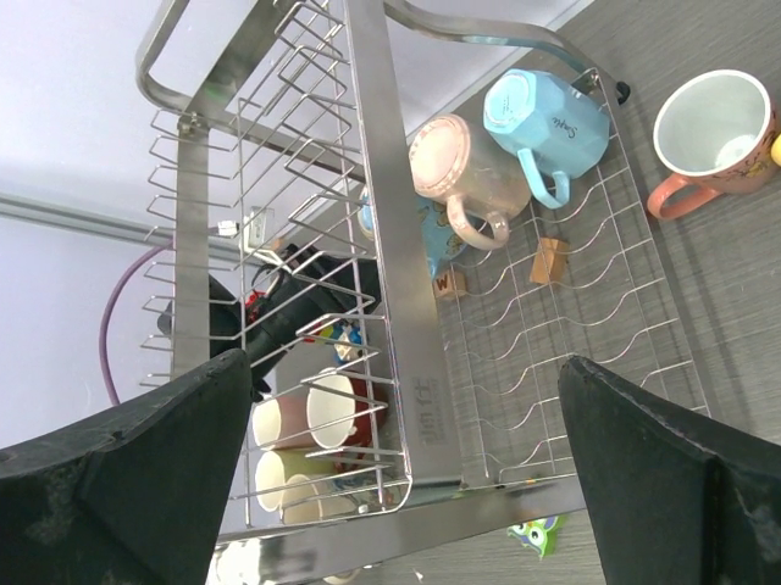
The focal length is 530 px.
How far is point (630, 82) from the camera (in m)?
0.562
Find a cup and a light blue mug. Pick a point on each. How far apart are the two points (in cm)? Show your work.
Cup: pixel (716, 124), depth ≈ 44.5 cm
Light blue mug: pixel (544, 122), depth ≈ 46.3 cm
Gap in the image plane ≈ 14.3 cm
Depth gap = 46.3 − 44.5 = 1.8 cm
Distance = √(gap in the image plane² + depth gap²) = √(14.3² + 1.8²) = 14.4 cm
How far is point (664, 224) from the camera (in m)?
0.515
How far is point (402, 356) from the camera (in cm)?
22.1
